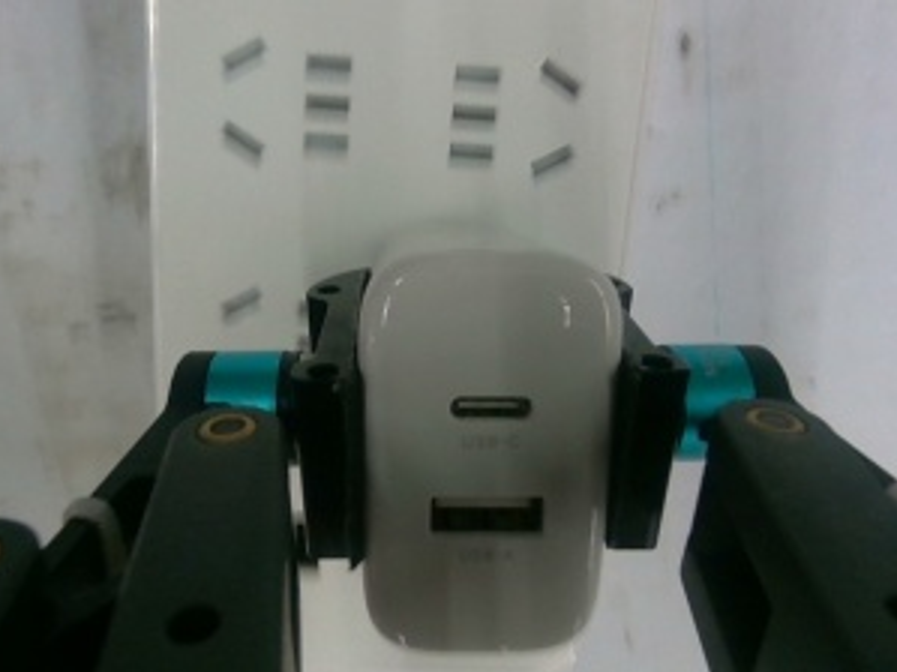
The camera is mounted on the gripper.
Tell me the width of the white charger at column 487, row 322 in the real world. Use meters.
approx. 0.024 meters
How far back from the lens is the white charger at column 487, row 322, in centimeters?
approx. 6.3 centimeters
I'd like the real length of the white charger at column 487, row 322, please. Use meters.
approx. 0.041 meters
